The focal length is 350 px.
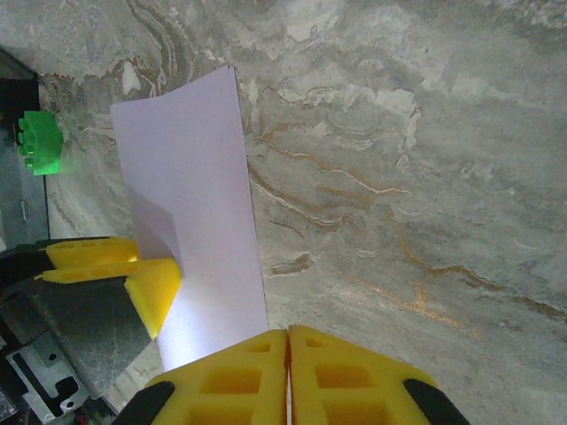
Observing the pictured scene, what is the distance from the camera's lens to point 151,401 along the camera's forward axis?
0.06 metres

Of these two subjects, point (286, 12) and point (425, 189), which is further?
point (286, 12)

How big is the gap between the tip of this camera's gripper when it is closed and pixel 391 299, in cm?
4.0

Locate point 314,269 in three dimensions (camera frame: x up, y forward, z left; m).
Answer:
(-0.022, 0.134, -0.012)

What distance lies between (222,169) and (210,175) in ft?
0.03

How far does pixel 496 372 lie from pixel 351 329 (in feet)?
0.15

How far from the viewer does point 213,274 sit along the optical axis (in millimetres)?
181

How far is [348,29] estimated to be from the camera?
0.11 metres

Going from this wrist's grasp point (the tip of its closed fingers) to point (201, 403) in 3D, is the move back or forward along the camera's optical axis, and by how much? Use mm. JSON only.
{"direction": "back", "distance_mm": 35}

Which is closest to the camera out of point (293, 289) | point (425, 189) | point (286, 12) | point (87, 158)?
point (425, 189)

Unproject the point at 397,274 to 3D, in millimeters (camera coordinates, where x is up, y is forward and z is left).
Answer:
(-20, 111, -36)

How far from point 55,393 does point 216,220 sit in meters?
0.11

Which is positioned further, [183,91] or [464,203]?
[183,91]

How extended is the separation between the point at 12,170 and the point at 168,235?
9.39 inches

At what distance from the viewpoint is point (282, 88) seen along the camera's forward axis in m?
0.13

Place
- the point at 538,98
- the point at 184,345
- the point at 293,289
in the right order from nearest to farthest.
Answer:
the point at 538,98 < the point at 293,289 < the point at 184,345

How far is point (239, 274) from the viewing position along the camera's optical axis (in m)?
0.17

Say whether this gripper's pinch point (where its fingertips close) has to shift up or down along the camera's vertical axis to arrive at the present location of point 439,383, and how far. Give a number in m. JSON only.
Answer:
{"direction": "down", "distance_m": 0.019}

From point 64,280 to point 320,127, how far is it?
129mm

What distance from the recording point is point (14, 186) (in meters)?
0.34

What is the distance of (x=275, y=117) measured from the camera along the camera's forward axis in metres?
0.13

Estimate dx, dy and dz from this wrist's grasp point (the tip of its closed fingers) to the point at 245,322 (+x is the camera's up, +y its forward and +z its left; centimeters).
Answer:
(-1.9, 7.7, 2.0)

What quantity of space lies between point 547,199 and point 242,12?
12.0 cm

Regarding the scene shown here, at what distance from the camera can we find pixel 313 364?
0.230 ft

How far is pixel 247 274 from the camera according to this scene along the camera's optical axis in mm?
162

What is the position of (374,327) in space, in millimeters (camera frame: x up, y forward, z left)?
(-40, 120, -31)

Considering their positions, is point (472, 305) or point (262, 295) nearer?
point (472, 305)
